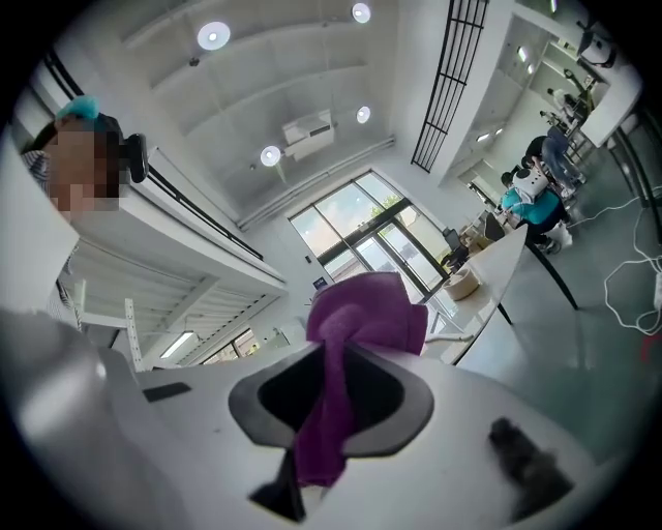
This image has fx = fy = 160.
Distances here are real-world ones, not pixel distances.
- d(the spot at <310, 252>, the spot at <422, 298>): 3.28 m
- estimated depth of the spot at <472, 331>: 0.40 m
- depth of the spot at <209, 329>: 3.21 m
